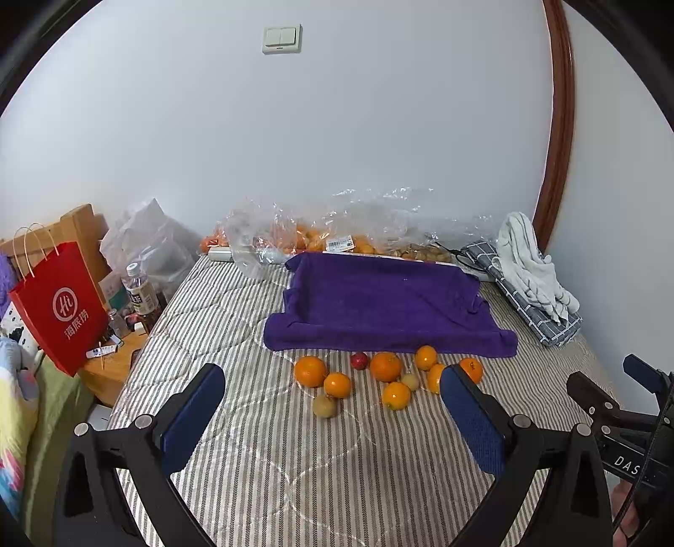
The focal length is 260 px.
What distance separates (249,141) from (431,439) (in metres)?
0.661

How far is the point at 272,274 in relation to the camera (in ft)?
1.641

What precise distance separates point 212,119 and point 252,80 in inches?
5.30

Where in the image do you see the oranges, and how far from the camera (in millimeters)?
(386,366), 304 millimeters

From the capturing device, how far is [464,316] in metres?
0.418

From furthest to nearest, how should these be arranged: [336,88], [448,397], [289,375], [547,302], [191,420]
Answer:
[336,88] → [547,302] → [289,375] → [448,397] → [191,420]

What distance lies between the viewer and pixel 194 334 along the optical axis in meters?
0.355

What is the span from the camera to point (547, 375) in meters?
0.315

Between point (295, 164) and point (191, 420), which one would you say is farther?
point (295, 164)

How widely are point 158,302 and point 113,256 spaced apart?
6.50 inches

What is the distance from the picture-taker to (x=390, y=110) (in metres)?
0.478

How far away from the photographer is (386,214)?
0.566 metres

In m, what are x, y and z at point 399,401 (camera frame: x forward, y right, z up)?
(0.269, 0.075, -0.124)

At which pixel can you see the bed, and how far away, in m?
(295, 463), 0.222 m

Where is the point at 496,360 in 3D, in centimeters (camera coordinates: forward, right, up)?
(34.7, 26.3, -10.9)

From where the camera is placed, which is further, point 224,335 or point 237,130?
point 237,130

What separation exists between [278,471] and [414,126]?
0.683 m

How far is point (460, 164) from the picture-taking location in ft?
1.795

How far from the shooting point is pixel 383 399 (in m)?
0.280
